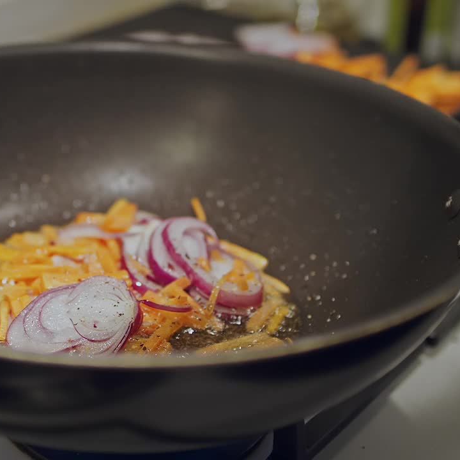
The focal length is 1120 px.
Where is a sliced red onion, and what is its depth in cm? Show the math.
Location: (76, 319)
Opposite edges: (7, 335), (137, 305)
Span in pixels = √((137 - 7)² + (335 - 305)²) = 133 px
True span ≈ 4.9 cm
Depth = focal length × true span / span in pixels = 1120 × 4.9 / 133 = 41.3 cm
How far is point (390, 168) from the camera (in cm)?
45.4
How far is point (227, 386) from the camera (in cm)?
32.3
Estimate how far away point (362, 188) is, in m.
0.472
